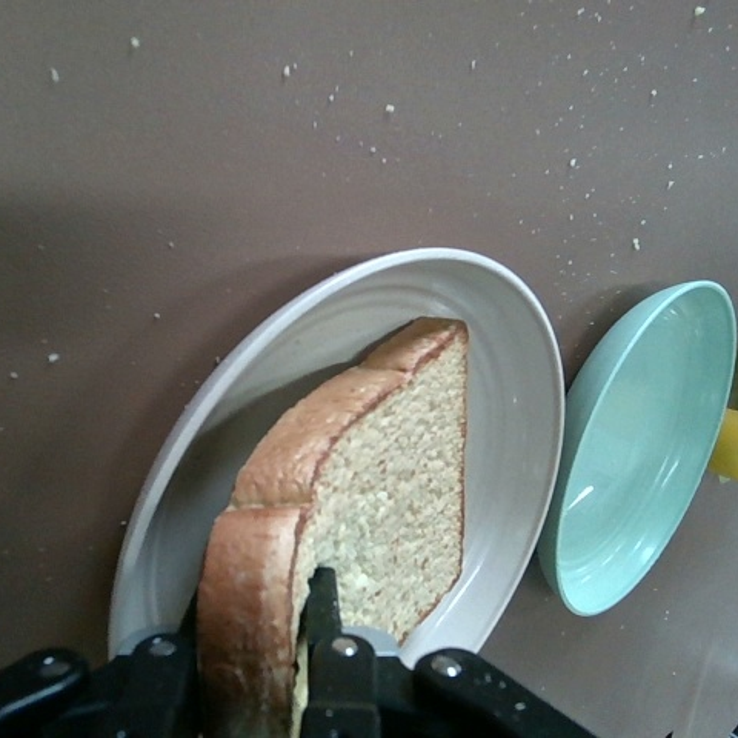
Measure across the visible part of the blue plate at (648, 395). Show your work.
Physical size ≈ 19.0 cm
Opposite edges: (591, 614), (676, 286)
Size in pixels = √((676 − 591)² + (614 − 286)²) = 339 px
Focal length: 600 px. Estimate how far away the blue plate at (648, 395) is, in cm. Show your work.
Distance = focal length × physical size ÷ size in pixels = 600 × 19.0 ÷ 339 = 33.6 cm
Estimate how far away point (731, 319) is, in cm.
34.7
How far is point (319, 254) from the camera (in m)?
0.180
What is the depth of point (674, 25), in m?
0.270
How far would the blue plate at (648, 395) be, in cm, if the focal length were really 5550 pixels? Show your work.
Distance = focal length × physical size ÷ size in pixels = 5550 × 19.0 ÷ 339 = 311.1 cm
